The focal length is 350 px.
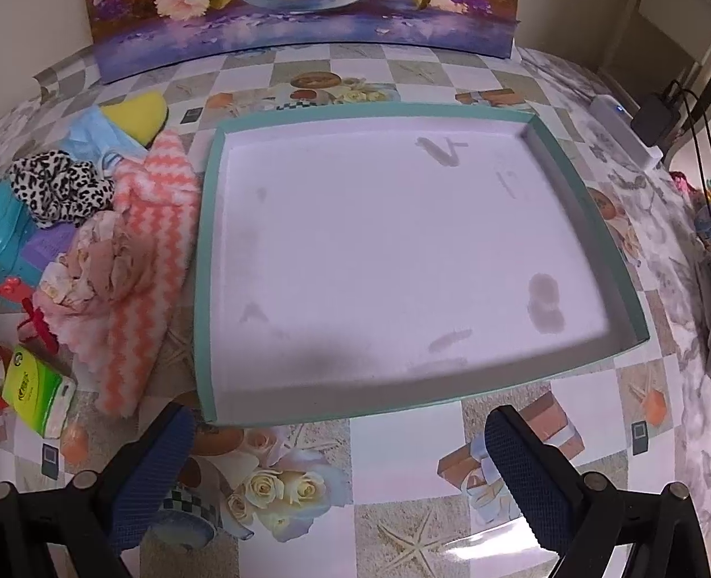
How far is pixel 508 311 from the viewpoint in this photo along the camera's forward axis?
21.6 centimetres

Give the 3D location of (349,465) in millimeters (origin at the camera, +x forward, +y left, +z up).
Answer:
(174, 2, -97)

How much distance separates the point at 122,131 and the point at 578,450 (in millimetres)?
444

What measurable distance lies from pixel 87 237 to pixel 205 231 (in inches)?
3.65

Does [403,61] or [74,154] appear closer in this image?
[74,154]

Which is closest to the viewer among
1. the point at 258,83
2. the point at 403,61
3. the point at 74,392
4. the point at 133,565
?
the point at 133,565

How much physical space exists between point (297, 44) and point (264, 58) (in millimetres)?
54

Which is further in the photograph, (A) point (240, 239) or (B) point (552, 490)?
(A) point (240, 239)

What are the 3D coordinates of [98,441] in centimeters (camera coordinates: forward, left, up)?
(16.6, 16.6, -9.8)

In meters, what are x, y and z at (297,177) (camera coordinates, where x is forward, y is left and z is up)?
(0.256, 0.044, 0.086)

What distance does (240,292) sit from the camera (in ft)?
0.70

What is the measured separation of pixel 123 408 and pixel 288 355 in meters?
0.11

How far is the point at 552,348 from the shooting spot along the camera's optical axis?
0.21 metres

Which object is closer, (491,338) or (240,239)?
(491,338)

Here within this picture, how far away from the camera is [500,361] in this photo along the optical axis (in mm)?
201

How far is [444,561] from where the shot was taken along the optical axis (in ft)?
0.49

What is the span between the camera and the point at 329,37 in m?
0.36

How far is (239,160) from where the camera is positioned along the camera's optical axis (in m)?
0.26

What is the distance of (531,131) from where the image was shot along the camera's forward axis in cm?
28.6

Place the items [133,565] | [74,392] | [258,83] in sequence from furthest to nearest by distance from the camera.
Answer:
1. [258,83]
2. [74,392]
3. [133,565]

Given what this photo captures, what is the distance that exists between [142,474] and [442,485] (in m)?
0.16

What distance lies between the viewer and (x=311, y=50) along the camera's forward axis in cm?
35.9

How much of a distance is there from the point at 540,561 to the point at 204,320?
25.6 centimetres
